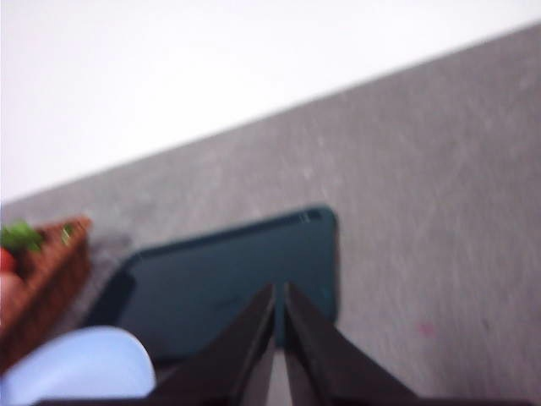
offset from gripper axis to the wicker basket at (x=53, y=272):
left: 23.7 cm, down: 14.5 cm
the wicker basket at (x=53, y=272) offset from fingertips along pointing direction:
24.7 cm
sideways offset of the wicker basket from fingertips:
left: 23.7 cm
